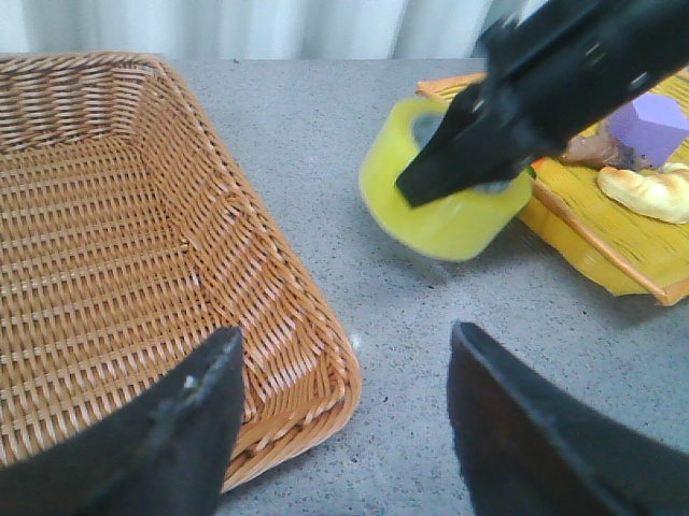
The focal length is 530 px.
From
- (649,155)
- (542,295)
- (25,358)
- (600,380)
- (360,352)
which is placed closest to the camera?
(25,358)

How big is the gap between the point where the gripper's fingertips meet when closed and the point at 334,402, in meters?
0.13

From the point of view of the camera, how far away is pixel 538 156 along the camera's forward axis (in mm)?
262

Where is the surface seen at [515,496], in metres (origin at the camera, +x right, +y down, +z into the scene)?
(0.025, 0.038, 0.079)

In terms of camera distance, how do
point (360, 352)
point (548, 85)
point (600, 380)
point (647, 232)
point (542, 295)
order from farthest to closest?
point (647, 232), point (542, 295), point (600, 380), point (360, 352), point (548, 85)

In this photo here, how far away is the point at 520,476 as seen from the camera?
0.254 ft

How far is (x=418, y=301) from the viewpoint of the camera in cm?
38.5

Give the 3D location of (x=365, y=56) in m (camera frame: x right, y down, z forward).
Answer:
(0.026, -0.229, 0.675)

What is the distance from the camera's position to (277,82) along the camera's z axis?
56.1 cm

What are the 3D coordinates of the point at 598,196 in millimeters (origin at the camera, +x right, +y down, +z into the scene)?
(250, -40, 529)

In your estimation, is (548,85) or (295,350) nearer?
(548,85)

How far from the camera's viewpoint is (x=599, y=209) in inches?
20.22

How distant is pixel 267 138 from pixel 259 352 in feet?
0.82

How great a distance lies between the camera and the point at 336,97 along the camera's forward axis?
56.7cm

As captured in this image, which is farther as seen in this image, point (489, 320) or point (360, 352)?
point (489, 320)

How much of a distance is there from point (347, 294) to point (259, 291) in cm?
8.9

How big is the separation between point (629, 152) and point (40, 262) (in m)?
0.54

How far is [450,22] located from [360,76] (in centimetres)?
18.4

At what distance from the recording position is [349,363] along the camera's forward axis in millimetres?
257

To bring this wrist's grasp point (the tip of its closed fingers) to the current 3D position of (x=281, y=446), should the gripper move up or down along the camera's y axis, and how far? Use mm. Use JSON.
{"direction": "down", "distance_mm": 55}

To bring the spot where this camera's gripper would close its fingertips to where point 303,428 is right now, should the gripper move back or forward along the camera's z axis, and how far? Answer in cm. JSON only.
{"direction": "forward", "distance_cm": 11.4}

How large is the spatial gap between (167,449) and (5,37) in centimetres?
54.8

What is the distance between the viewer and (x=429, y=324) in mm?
373

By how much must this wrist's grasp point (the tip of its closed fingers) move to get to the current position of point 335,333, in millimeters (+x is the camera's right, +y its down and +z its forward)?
(-5, 16, 150)

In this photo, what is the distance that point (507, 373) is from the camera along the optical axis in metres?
0.09

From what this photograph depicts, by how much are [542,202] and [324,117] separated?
0.23 meters

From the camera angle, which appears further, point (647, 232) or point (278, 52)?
point (278, 52)
